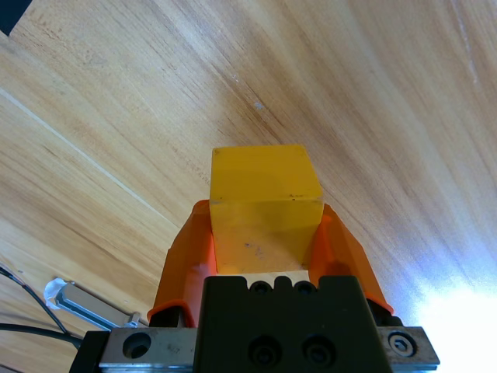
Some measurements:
To grasp the yellow cube, what opening width is needed? Report lengths in cm. No need to be exact. Say it as you would aloud.

four centimetres

how far away is the yellow cube from the camera in this shot
Report lengths in cm. No need to be exact. Say it as you would aloud.

eleven centimetres

